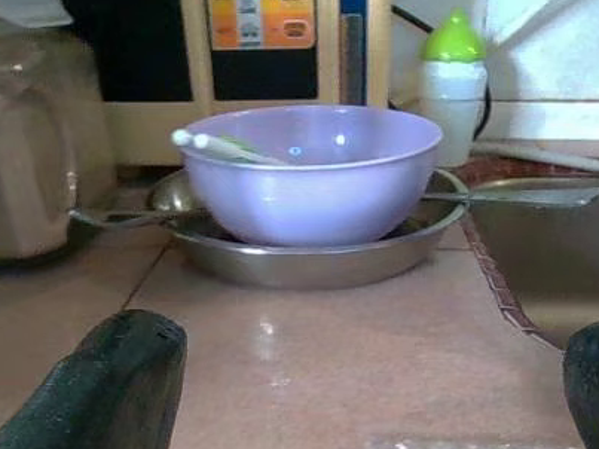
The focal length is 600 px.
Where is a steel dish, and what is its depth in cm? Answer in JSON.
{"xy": [302, 253], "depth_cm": 28.1}
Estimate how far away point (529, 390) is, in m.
0.233
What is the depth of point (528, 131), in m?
0.561
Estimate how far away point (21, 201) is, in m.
0.305
